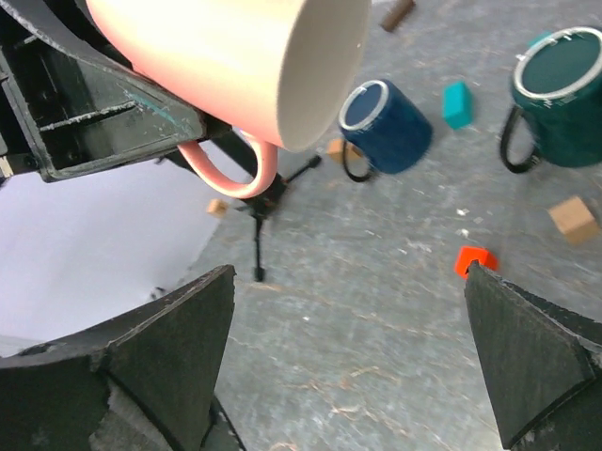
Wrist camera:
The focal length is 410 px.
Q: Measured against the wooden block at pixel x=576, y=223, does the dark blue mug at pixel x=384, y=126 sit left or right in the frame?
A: left
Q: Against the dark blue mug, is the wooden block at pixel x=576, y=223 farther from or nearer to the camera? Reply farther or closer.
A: closer
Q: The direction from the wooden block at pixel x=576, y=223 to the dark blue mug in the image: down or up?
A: up
